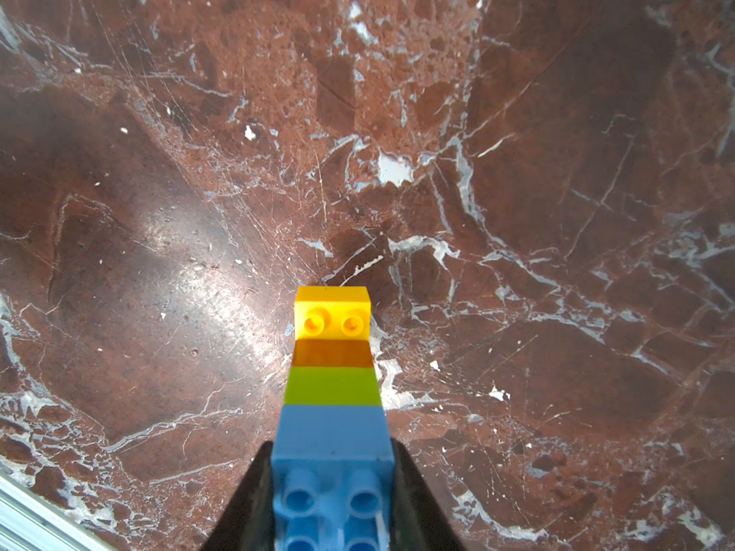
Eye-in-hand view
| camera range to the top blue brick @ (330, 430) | 88 mm |
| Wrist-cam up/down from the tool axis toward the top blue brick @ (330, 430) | up |
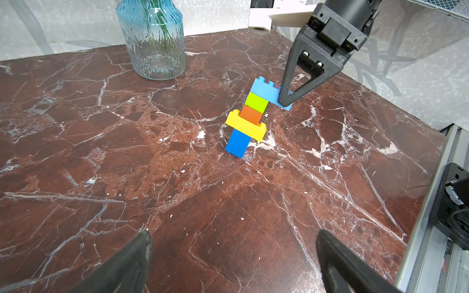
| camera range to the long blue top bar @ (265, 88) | 243 mm |
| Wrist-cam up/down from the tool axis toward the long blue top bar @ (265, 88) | up |
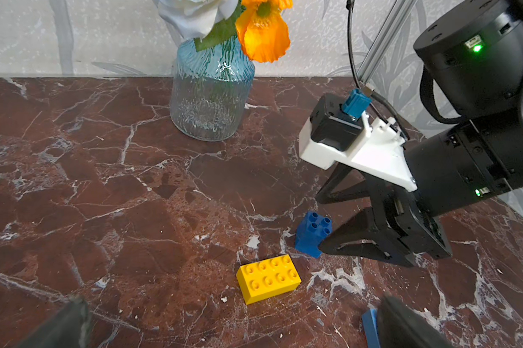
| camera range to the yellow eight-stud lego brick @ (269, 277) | 308 mm |
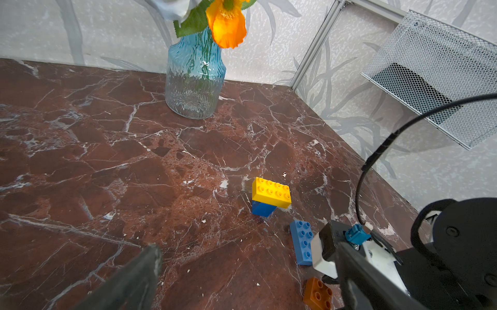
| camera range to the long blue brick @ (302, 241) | 291 mm |
